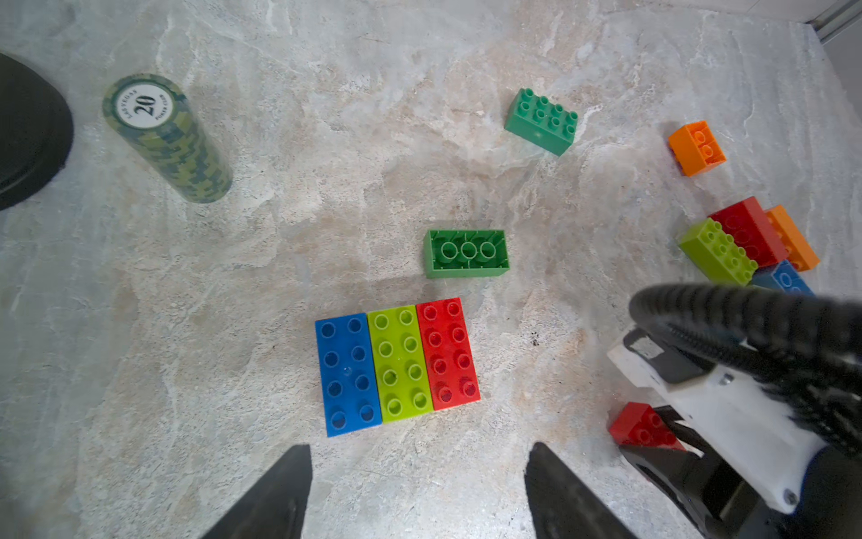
how much left or right till im lined up with the upside-down dark green brick near [466, 253]
In meters, please.
right by 0.037 meters
What forward advance puts the fingertips level with the upside-down dark green brick near [466, 253]? In meters, please.
around 0.159 meters
